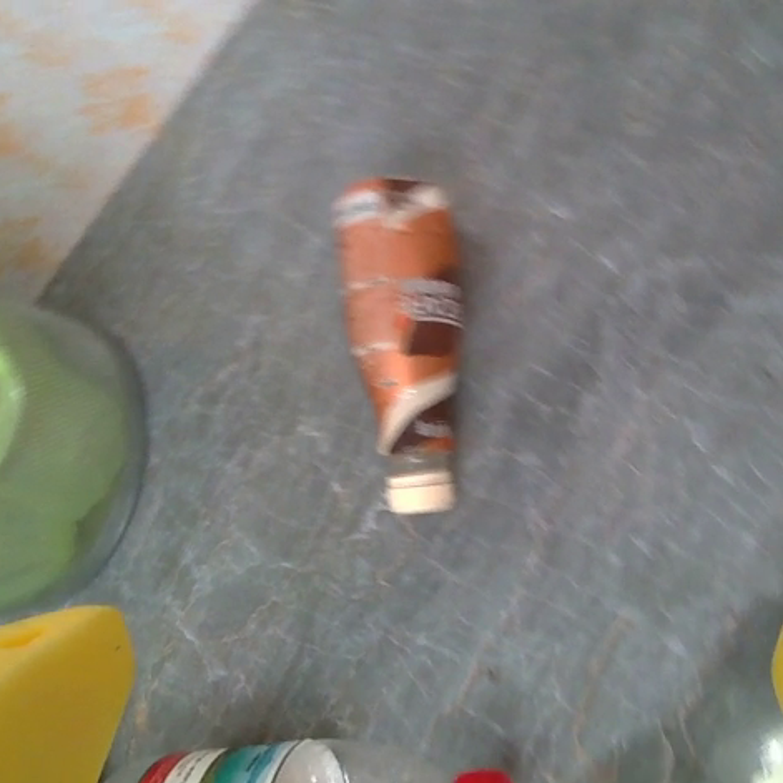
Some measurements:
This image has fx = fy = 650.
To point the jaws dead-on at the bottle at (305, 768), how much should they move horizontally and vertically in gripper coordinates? 67 millimeters left / 211 millimeters down
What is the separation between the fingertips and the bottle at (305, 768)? around 252 millimeters
